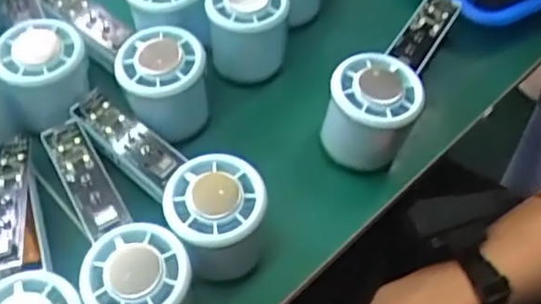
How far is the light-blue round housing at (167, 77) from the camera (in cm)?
41.5
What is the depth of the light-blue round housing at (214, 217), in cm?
36.7
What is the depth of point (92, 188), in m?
0.376
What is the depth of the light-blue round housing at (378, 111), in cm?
41.0
